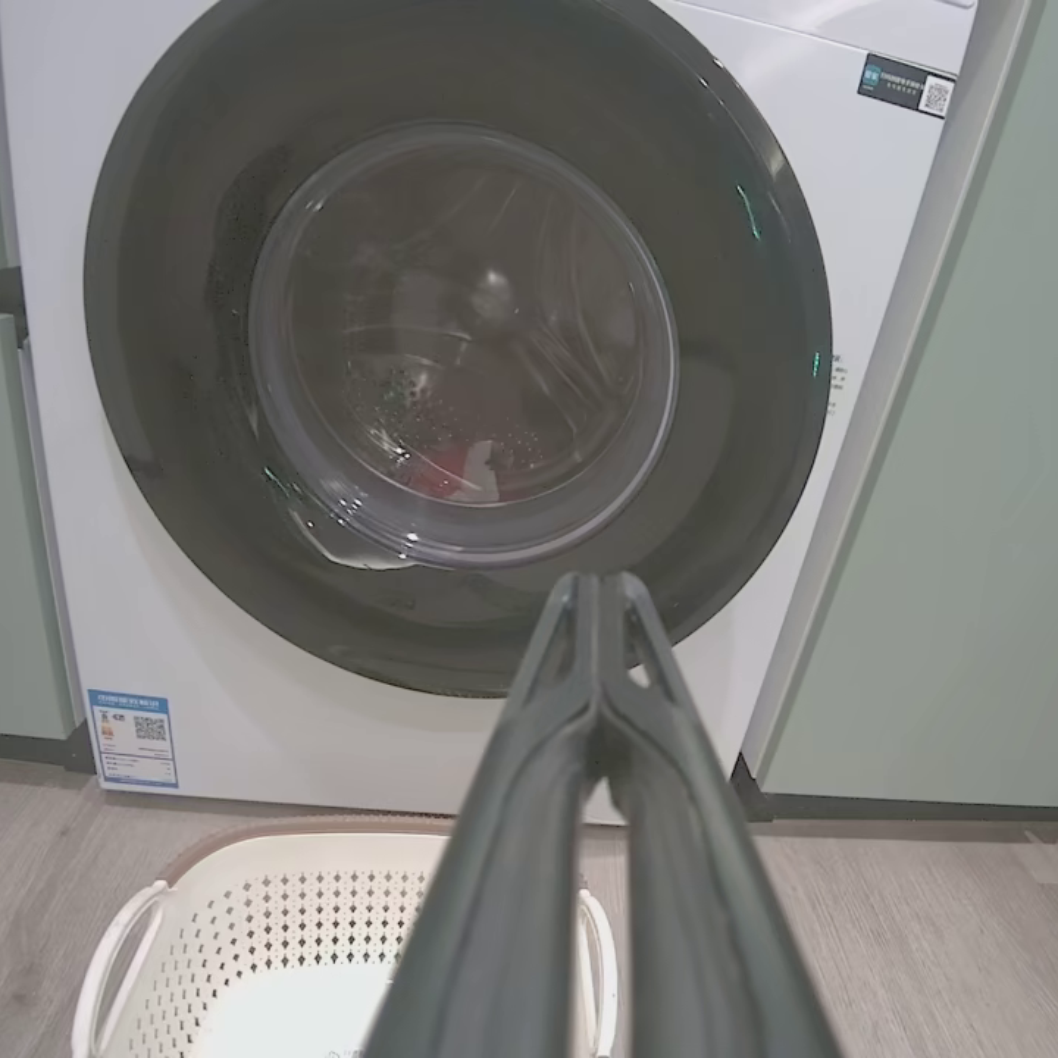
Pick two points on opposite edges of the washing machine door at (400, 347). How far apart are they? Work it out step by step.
True size ≈ 49.8 cm
Edges: (91, 347), (829, 347)
Size in the image = 829 − 91 = 738 px
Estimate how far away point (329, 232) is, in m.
0.507
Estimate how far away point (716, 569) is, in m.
0.565
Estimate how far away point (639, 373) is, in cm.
54.2
